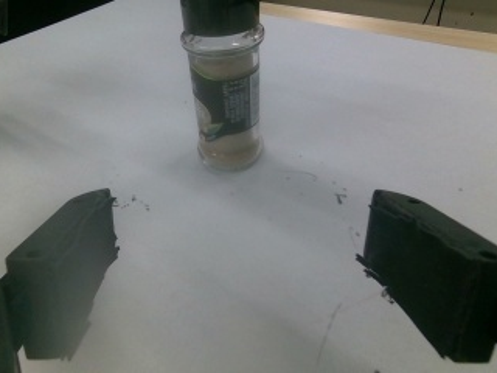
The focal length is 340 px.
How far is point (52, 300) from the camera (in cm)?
6.2
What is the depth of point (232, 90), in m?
0.172
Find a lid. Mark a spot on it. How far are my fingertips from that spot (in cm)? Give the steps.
Where the fingertips would meet: at (235, 205), depth ≈ 11.2 cm
Lid: at (213, 17), depth ≈ 14.9 cm
Ahead = object depth - fingertip depth = 14.9 - 11.2 = 3.7 cm
Right of the fingertips ≈ -0.7 cm
Down from the fingertips ≈ -8.1 cm
Straight-line distance = √(ahead² + right² + down²) = √(3.7² + (-0.7)² + (-8.1)²) = 8.9 cm
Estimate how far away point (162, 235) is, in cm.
17.8
